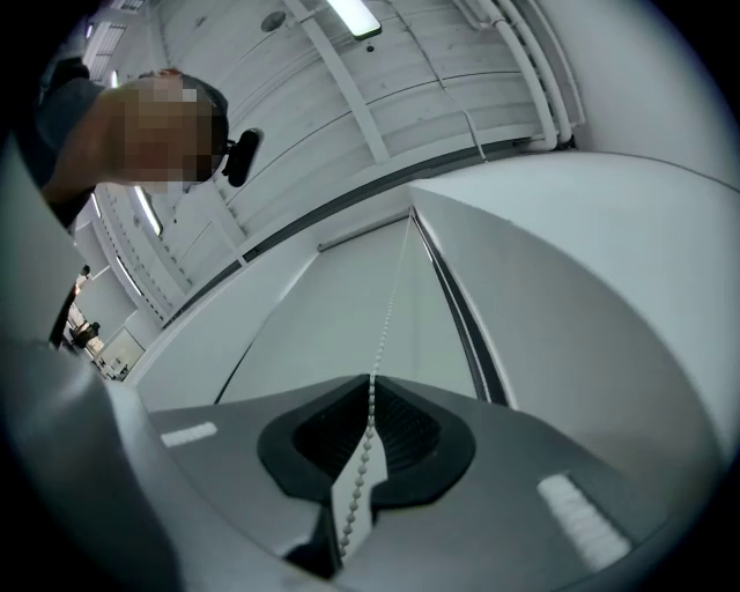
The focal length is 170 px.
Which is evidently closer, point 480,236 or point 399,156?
point 480,236

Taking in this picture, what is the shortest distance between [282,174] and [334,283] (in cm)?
127.0

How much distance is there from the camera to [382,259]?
69.6 centimetres

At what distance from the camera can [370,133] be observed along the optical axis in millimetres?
894

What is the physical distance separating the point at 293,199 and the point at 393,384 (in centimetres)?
167.8

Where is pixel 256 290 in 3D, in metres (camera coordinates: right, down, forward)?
(-0.530, -0.020, 0.681)

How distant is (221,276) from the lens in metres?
1.772

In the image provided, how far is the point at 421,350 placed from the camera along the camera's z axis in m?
0.311

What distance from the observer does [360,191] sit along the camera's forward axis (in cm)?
112.9

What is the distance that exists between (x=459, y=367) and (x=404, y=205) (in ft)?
3.486

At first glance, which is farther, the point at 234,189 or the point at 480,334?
the point at 234,189

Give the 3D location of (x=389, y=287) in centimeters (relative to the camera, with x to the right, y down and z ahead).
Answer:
(3.7, -2.4, 51.5)

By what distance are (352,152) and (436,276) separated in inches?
49.02

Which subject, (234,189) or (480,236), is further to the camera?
(234,189)

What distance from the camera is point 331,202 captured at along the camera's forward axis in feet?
3.907

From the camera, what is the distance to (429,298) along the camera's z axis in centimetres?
40.9

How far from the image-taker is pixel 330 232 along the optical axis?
1.208 metres

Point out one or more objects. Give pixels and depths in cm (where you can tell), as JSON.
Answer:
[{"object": "blind", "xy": [347, 312], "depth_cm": 50.1}, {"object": "beads", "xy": [370, 406]}]
